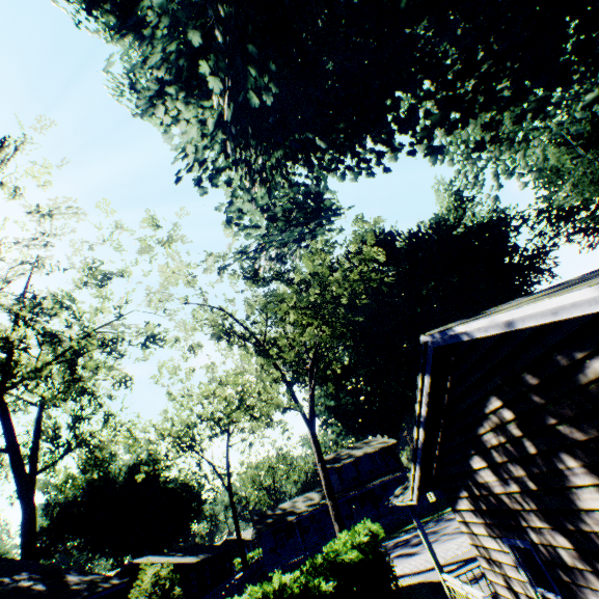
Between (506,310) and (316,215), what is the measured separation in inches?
280

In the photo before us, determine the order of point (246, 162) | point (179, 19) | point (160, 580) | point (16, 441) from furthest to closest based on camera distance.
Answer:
point (160, 580)
point (16, 441)
point (246, 162)
point (179, 19)

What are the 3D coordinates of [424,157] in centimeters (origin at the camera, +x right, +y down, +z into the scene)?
(235, -271, 631)

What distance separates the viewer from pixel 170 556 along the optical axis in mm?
37267

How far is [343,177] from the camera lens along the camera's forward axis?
12.1 metres

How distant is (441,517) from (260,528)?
74.3 ft

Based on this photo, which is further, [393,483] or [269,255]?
[393,483]

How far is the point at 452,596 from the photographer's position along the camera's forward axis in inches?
445

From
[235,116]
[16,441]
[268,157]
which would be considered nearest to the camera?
[235,116]

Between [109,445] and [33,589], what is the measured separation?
12747 millimetres

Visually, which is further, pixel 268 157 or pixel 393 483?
pixel 393 483

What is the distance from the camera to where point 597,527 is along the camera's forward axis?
4.14m

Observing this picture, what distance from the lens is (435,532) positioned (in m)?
26.1

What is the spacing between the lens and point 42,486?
17.7 m

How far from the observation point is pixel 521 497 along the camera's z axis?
5.44m

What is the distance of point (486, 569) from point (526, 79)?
954 cm

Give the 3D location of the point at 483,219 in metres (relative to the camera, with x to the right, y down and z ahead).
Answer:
(16.69, -7.32, 30.60)

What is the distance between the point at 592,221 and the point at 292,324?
22.2 m

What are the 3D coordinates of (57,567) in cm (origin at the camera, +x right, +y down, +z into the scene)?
(-693, 764, 947)

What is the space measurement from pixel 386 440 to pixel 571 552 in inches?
1816

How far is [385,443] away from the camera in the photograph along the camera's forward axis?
4590 centimetres

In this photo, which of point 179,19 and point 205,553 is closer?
point 179,19

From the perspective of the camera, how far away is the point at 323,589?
8063 millimetres
